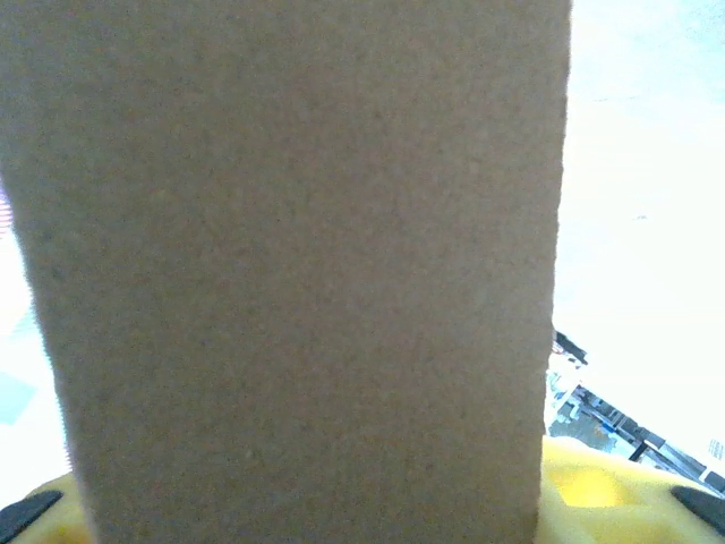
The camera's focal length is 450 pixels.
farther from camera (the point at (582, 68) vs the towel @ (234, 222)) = Not in the image.
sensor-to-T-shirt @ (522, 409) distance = Not visible.
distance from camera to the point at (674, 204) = 0.112 meters.
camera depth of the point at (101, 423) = 0.047 meters.
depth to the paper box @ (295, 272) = 0.047 meters.
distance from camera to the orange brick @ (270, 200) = Not in the image.
